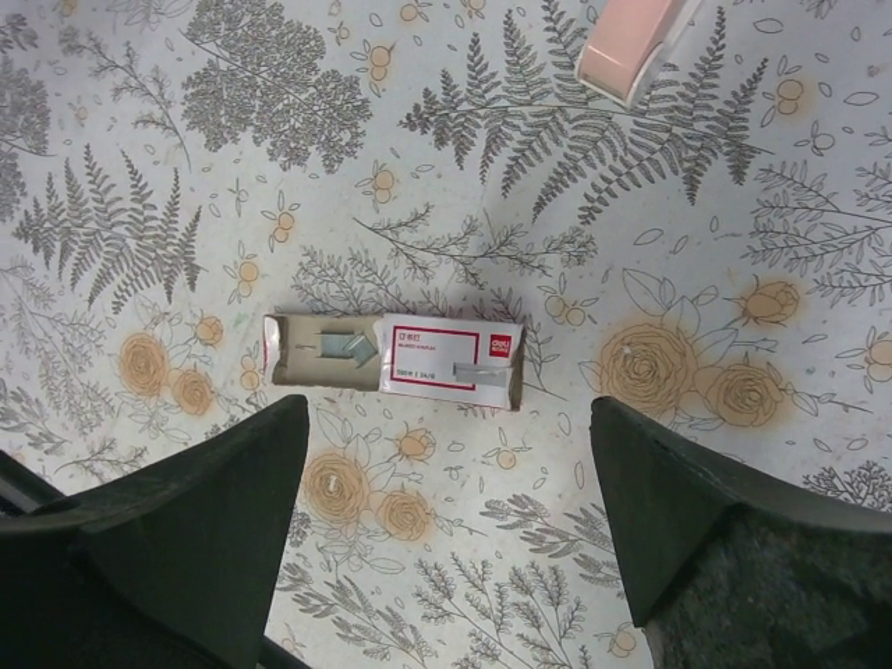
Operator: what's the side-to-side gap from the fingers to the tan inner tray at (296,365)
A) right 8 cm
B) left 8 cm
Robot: B
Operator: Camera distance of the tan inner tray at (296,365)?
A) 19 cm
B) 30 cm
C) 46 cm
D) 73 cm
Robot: B
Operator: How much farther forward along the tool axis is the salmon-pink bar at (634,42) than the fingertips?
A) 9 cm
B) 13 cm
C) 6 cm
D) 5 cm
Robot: B
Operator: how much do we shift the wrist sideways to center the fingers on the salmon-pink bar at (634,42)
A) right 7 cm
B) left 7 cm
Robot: A
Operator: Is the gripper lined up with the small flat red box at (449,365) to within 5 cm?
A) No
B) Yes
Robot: A
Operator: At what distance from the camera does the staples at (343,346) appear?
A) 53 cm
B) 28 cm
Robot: B
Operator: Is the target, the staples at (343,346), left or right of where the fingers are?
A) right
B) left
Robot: B
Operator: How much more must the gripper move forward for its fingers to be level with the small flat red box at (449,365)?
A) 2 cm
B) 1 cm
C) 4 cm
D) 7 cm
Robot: D
